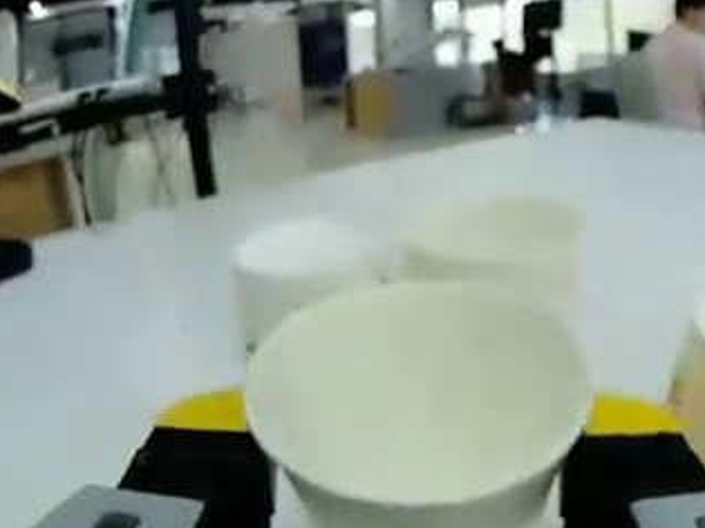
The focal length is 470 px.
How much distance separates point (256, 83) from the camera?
18.492ft

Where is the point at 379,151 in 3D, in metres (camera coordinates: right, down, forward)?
(0.271, -1.157, 4.777)

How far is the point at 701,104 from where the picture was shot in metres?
1.414

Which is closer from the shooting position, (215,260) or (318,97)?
(215,260)

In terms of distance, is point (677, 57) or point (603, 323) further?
point (677, 57)

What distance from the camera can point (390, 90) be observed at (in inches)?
202.20

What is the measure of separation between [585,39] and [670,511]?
5977mm

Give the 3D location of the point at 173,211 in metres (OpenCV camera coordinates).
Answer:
(-0.208, -0.054, 0.521)

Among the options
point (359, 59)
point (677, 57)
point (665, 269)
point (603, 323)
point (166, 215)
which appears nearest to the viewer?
point (603, 323)

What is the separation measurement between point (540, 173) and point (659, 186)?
0.150 meters

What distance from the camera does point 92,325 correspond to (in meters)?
0.286

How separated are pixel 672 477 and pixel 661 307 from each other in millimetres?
208

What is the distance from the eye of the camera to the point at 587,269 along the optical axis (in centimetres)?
29.4

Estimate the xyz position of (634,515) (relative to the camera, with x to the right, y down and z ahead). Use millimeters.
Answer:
(44, 45, 61)

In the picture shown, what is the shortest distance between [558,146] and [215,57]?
19.235ft

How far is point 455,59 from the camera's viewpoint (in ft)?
16.922

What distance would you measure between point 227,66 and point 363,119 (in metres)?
1.944

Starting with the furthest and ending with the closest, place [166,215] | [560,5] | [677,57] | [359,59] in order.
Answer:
[359,59] → [560,5] → [677,57] → [166,215]

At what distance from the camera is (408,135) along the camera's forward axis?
5.287 meters

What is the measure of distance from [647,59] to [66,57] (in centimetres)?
686.4

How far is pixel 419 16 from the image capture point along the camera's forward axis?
5017 mm

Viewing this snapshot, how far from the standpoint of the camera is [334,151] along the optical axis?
195.49 inches

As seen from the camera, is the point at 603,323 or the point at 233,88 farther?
the point at 233,88
